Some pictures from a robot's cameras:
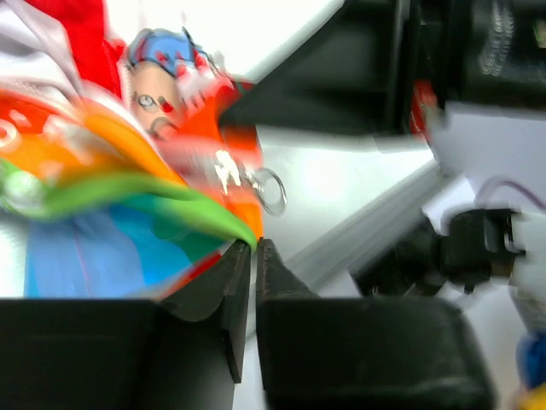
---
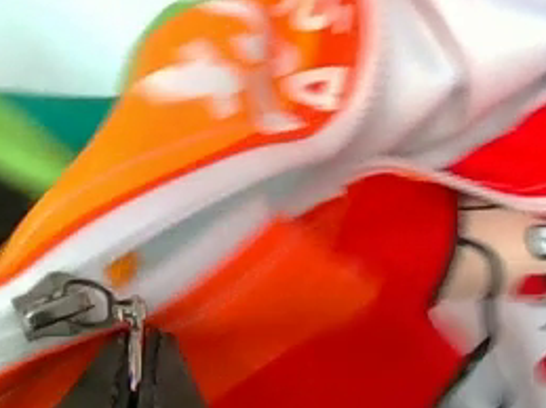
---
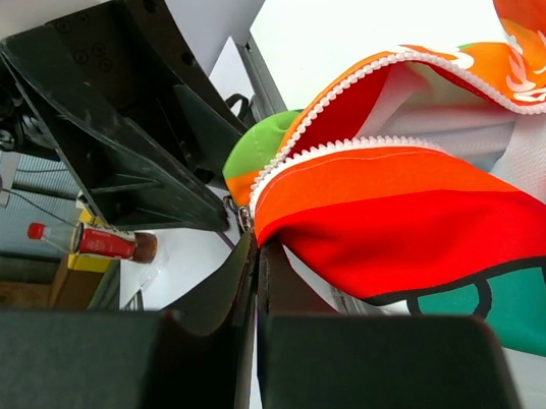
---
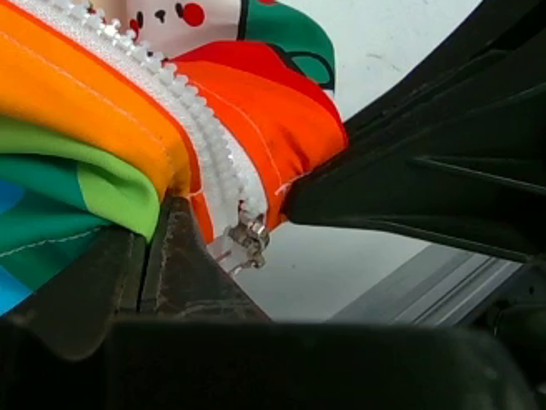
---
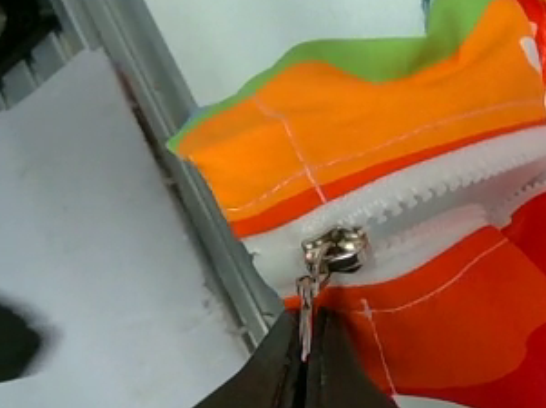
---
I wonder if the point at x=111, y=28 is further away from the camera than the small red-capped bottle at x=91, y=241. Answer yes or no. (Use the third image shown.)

no

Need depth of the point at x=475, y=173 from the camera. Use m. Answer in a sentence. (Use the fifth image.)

I'd say 0.144 m.

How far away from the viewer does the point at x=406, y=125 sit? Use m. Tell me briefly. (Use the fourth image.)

Approximately 0.180 m.

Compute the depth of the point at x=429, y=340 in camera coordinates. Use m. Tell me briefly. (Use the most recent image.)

Around 0.146 m.

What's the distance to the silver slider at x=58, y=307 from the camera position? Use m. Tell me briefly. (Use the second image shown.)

0.129 m or so.

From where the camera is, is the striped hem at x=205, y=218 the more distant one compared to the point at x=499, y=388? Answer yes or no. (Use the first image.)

no

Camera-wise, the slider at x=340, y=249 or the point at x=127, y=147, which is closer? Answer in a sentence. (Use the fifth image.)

Pretty sure it's the slider at x=340, y=249.

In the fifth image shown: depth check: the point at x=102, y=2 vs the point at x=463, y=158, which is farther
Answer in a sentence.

The point at x=102, y=2 is the farther one.

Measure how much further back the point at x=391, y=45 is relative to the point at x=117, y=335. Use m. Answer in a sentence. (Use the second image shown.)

That's about 0.149 m.

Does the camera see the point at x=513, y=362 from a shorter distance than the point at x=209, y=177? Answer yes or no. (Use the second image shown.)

no

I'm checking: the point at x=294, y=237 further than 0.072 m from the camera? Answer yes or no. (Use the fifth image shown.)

yes

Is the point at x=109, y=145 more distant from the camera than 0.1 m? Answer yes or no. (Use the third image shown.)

yes

